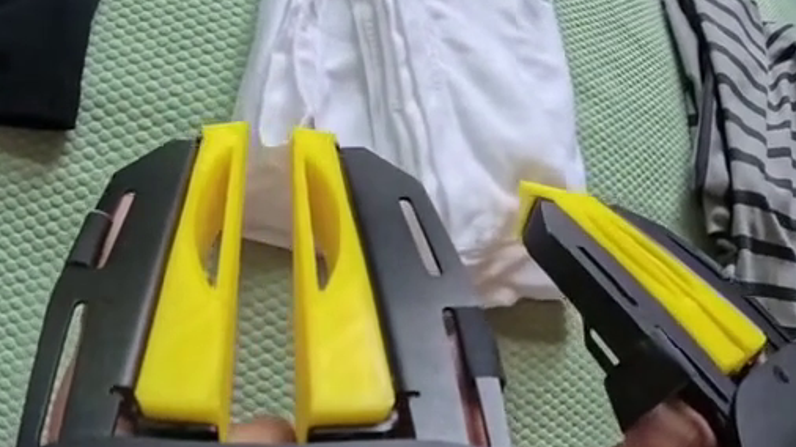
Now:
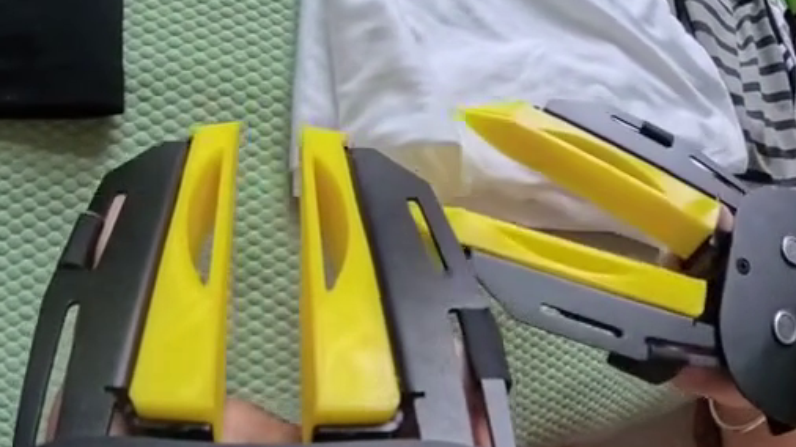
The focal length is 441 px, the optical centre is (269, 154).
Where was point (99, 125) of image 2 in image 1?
[55, 137]
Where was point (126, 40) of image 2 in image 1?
[88, 64]
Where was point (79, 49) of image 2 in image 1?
[45, 69]
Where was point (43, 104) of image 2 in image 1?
[9, 114]
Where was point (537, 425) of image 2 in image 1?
out of view
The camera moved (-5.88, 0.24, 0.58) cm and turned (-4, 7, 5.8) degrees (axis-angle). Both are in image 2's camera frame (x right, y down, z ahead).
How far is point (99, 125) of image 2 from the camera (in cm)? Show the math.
Match in image 1: (55, 137)
Lens distortion: too large to triangulate
Depth by eye ≈ 19.0 cm
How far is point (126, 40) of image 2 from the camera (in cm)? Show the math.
Match in image 1: (88, 64)
Lens distortion: too large to triangulate
Depth by eye ≈ 19.9 cm
